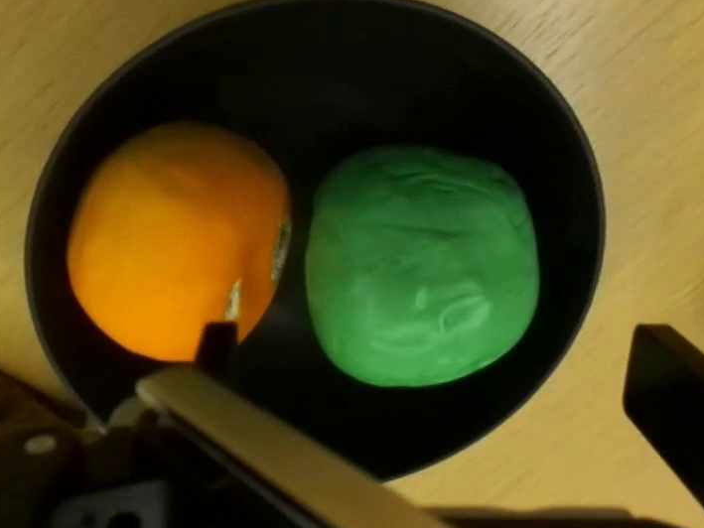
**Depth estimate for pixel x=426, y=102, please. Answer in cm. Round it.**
about 25 centimeters

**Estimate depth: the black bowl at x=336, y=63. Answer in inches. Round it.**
about 9 inches

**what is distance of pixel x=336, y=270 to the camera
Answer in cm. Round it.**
about 22 centimeters

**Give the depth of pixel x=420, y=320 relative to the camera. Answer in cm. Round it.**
about 21 centimeters

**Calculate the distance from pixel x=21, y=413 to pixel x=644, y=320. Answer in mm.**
about 270 millimeters

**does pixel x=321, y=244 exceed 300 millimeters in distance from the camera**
no

